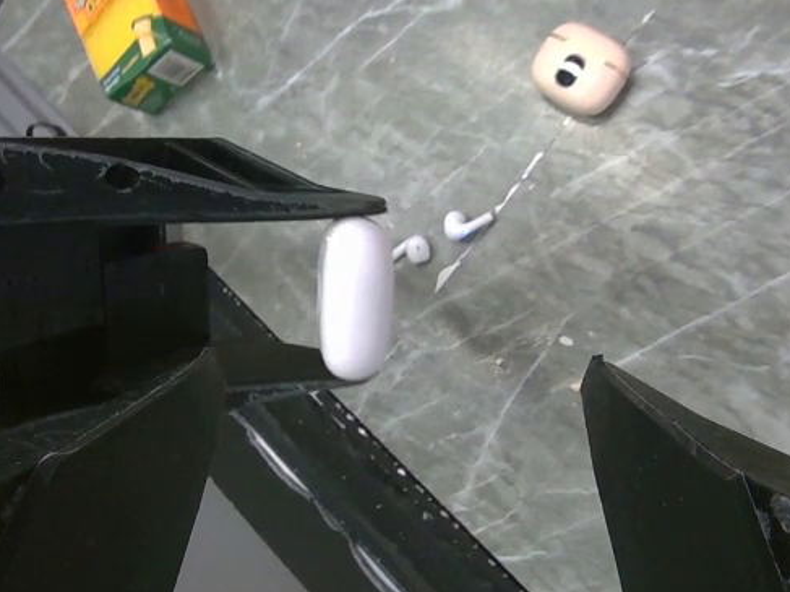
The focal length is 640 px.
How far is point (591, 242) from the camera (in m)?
0.38
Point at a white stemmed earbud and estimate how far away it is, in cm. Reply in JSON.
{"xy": [459, 226], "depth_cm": 40.0}
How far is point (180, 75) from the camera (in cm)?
48.2
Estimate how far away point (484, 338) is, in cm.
40.5
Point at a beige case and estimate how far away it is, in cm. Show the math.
Position in the image: (581, 67)
Edge pixels: (540, 47), (619, 92)
Span in pixels = sqrt((619 - 540)^2 + (92 - 47)^2) = 91 px
Physical span ≈ 5.3 cm
Distance = focal length * physical span / span in pixels = 640 * 5.3 / 91 = 37.3 cm
